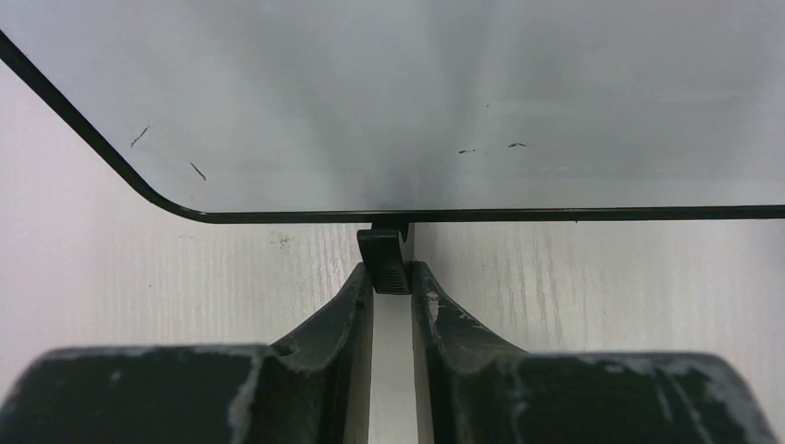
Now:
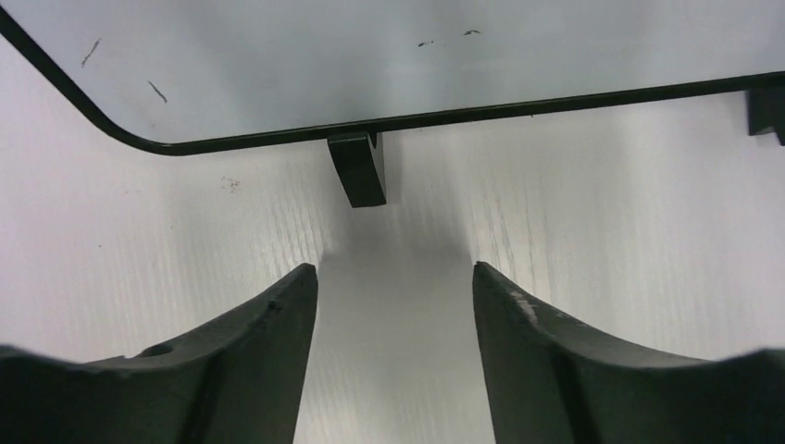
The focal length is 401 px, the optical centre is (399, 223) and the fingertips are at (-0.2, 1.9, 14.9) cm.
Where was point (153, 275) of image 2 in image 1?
[193, 322]
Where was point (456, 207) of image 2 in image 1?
[506, 286]
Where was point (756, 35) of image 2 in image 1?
out of view
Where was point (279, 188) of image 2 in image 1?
[327, 249]
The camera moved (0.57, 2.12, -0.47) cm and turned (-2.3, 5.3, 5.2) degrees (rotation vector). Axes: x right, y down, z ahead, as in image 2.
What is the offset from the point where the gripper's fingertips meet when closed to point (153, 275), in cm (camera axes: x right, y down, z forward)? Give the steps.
In image 1: (193, 322)
Lens distortion: small
Without the rotation = (193, 322) rotated by (2.3, -5.3, -5.2) degrees = (156, 331)
Parallax in y = 331 - 275 = 56 px
Pixels from centre = 331 - 223 = 108 px
Depth = (focal length * move down - pixels from centre * move ahead) / parallax = (401 * 2.12 - 108 * (-0.47)) / 56 = (850.12 - (-50.76)) / 56 = 900.88 / 56 = 16.1 cm
Right of the camera = (x - centre x) * depth / focal length = (153 - 399) * 16.1 / 401 = -9.9 cm
Down from the camera = (y - centre y) * depth / focal length = (275 - 223) * 16.1 / 401 = 2.1 cm
From the fingertips = (right, down, depth) - fingertips = (-9.9, 2.1, 16.1) - (-0.2, 1.9, 14.9) = (-9.7, 0.2, 1.2) cm
Would the fingertips close on that exact spot? no
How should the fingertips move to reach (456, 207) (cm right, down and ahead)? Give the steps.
In image 1: (506, 286)
Lens distortion: small
Without the rotation = (506, 286) rotated by (2.3, -5.3, -5.2) degrees = (471, 260)
Parallax in y = 260 - 207 = 53 px
Pixels from centre = 260 - 223 = 37 px
Depth = (focal length * move down - pixels from centre * move ahead) / parallax = (401 * 2.12 - 37 * (-0.47)) / 53 = (850.12 - (-17.39)) / 53 = 867.51 / 53 = 16.4 cm
Right of the camera = (x - centre x) * depth / focal length = (456 - 399) * 16.4 / 401 = 2.3 cm
Down from the camera = (y - centre y) * depth / focal length = (207 - 223) * 16.4 / 401 = -0.7 cm
From the fingertips = (right, down, depth) - fingertips = (2.3, -0.7, 16.4) - (-0.2, 1.9, 14.9) = (2.5, -2.6, 1.5) cm
Would the fingertips close on that exact spot? no
